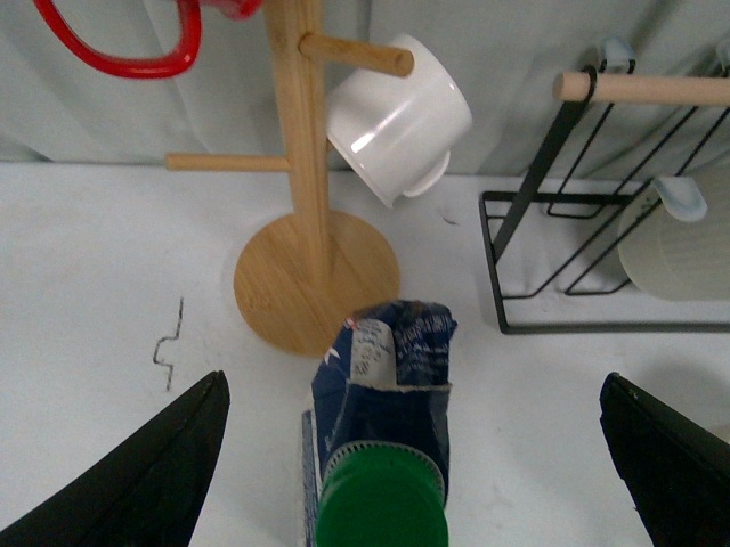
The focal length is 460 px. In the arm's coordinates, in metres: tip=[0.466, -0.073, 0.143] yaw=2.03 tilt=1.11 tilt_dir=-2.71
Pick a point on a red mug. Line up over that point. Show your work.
Red mug: at (127, 47)
Going straight down, the gripper lands at: (398, 391)
Error right in the image ≈ -0.153 m
Error up in the image ≈ 0.234 m
Image right, in the arm's axes = (cos(yaw), sin(yaw)) = (cos(2.03), sin(2.03)) = (-0.443, 0.896)
Image up, in the arm's axes = (-sin(yaw), cos(yaw)) = (-0.896, -0.443)
Move = error right × image right + error up × image up = -0.153 × (-0.443, 0.896) + 0.234 × (-0.896, -0.443) = (-0.142, -0.241) m
Goal = tip + move = (0.466, -0.073) + (-0.142, -0.241) = (0.324, -0.314) m
Distance to move = √((-0.142)² + (-0.241)²) = 0.280 m
Lined up to begin with (within 0.02 m)? 0.280 ≥ 0.02, so no
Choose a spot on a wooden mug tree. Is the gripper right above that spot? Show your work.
Wooden mug tree: at (309, 228)
Going straight down, the gripper lands at: (398, 391)
Error right in the image ≈ -0.034 m
Error up in the image ≈ 0.136 m
Image right, in the arm's axes = (cos(yaw), sin(yaw)) = (cos(2.03), sin(2.03)) = (-0.443, 0.896)
Image up, in the arm's axes = (-sin(yaw), cos(yaw)) = (-0.896, -0.443)
Move = error right × image right + error up × image up = -0.034 × (-0.443, 0.896) + 0.136 × (-0.896, -0.443) = (-0.107, -0.091) m
Goal = tip + move = (0.466, -0.073) + (-0.107, -0.091) = (0.359, -0.164) m
Distance to move = √((-0.107)² + (-0.091)²) = 0.140 m
Lined up (within 0.02 m)? 0.140 ≥ 0.02, so no
